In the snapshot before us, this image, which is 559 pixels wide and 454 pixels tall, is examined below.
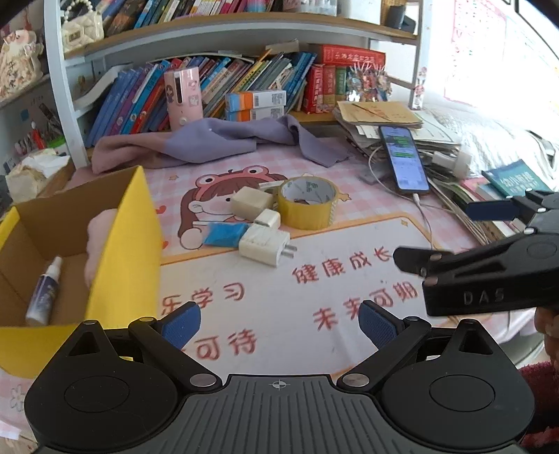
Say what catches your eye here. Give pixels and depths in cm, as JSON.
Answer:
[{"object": "smaller white cube", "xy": [267, 219], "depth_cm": 34.5}, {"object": "yellow cardboard box", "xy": [133, 244], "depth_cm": 22.7}, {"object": "white charger plug", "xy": [266, 244], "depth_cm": 31.0}, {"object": "cream block", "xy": [250, 203], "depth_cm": 36.9}, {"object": "purple cloth", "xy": [210, 140], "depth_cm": 50.2}, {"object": "pink plush", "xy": [100, 238], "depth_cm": 24.8}]

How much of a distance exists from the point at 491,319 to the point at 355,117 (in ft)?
1.526

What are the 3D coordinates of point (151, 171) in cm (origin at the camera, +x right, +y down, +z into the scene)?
(-28.6, -15.4, 51.1)

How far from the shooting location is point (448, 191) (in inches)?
17.01

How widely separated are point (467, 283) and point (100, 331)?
0.492ft

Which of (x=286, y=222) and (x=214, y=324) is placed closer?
(x=214, y=324)

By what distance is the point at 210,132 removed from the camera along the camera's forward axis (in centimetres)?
50.3

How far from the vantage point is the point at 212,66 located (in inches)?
20.88

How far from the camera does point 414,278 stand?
304 mm

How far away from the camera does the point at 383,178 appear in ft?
1.558

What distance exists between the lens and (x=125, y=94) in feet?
1.673

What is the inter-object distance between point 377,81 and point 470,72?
83.1 centimetres

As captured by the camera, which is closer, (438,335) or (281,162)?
(438,335)

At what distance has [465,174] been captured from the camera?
1.298 ft

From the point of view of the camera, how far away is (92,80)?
544 millimetres

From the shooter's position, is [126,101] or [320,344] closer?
[320,344]

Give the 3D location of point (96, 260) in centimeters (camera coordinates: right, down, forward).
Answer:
(-20.8, 2.2, 24.0)

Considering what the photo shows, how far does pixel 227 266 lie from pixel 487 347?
29.2 centimetres
